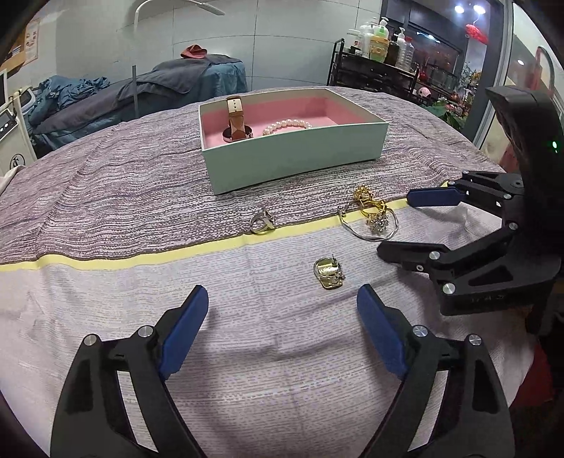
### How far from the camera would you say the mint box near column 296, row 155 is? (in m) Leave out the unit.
0.196

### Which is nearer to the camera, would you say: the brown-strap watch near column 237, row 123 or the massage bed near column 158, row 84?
brown-strap watch

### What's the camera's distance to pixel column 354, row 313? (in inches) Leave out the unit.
4.7

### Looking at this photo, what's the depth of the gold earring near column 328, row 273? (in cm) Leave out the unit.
14.1

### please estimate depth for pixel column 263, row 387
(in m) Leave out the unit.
0.091

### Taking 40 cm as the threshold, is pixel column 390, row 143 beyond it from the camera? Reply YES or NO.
NO

